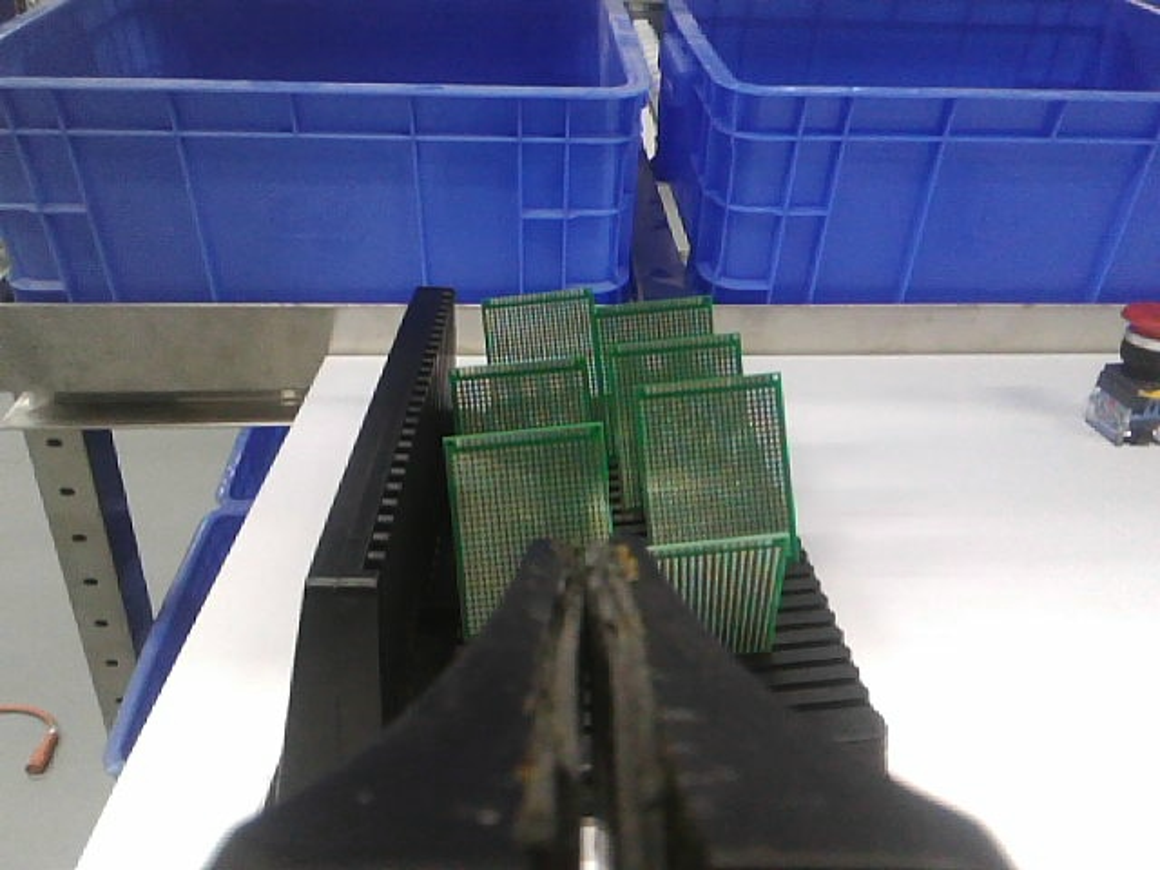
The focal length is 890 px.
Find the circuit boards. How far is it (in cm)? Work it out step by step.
Position in the image: (528, 517)
Opposite edges: (455, 537), (612, 521)
Span in the image = √((612 − 455)² + (537 − 521)²) = 158 px
Actual span ≈ 5.8 cm
Distance from the camera = focal length × actual span ÷ span in the image = 890 × 5.8 ÷ 158 = 32.7 cm
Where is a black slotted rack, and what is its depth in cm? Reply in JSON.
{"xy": [372, 526], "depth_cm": 26.8}
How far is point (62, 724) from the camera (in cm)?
110.2
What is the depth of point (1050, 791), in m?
0.310
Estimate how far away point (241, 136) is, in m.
0.508
